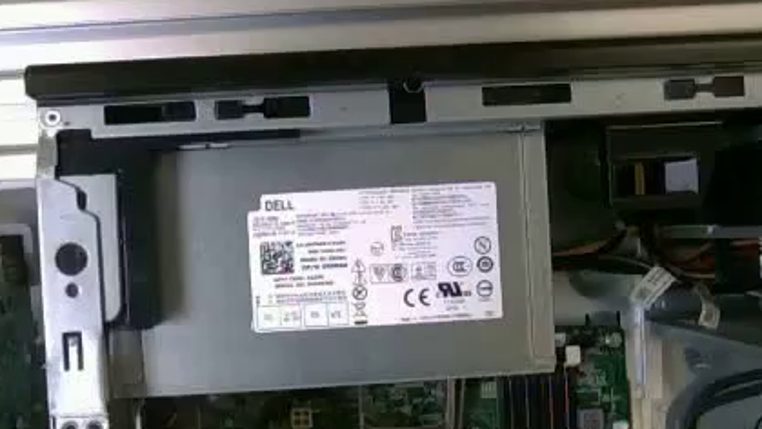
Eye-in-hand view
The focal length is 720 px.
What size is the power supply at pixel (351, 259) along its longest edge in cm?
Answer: 12.1cm
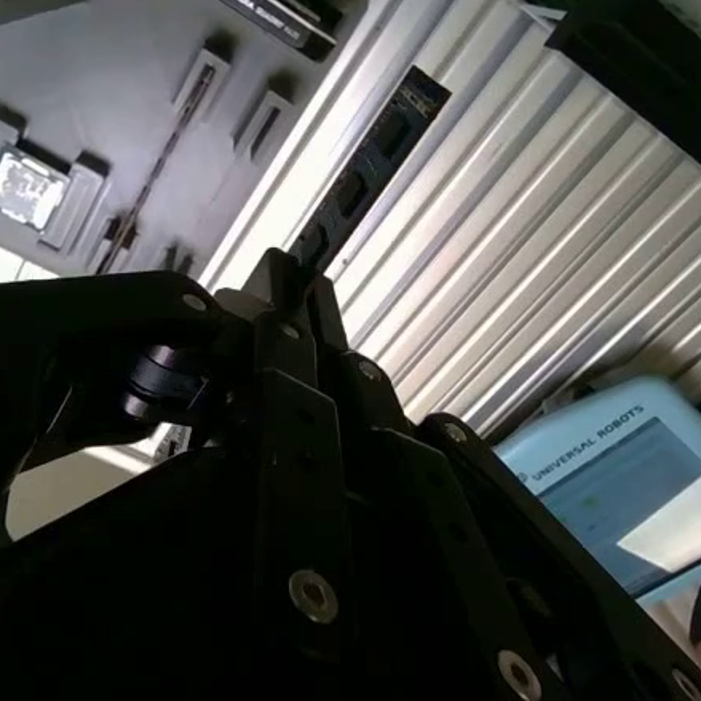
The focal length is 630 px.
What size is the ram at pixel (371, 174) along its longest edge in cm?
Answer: 5.0cm
